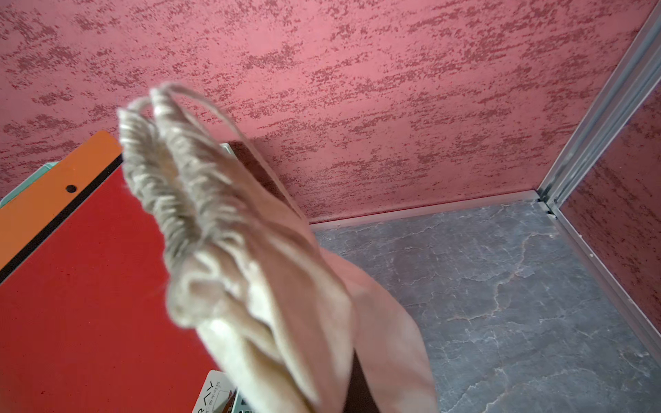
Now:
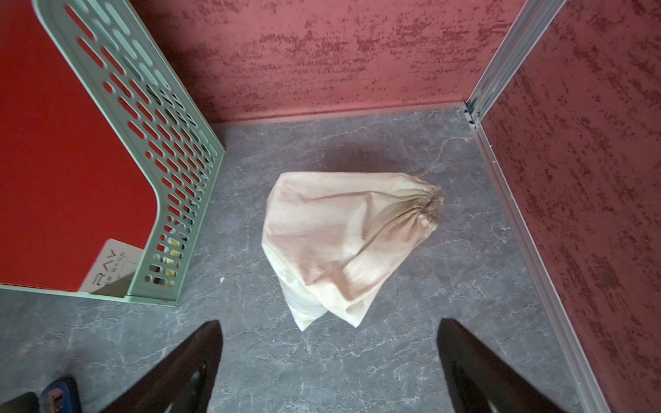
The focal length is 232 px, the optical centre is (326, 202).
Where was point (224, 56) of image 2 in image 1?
[300, 180]
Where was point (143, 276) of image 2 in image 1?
[238, 409]
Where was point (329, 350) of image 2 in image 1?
out of view
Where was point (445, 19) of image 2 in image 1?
[504, 130]
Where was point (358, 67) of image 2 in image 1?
[419, 175]
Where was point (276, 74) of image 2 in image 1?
[343, 188]
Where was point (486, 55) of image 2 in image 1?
[554, 150]
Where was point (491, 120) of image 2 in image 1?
[573, 207]
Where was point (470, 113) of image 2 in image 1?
[545, 201]
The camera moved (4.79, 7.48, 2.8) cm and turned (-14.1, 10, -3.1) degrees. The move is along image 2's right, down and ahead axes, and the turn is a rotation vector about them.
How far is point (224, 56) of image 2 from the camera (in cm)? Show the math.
Same point in image 1: (300, 180)
Lens distortion: small, but non-square pixels can throw off triangulation
Depth by eye ≈ 38.0 cm
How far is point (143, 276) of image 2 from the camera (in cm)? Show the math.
Same point in image 1: (238, 409)
Lens distortion: small, but non-square pixels can throw off triangulation
Depth by eye ≈ 27.3 cm
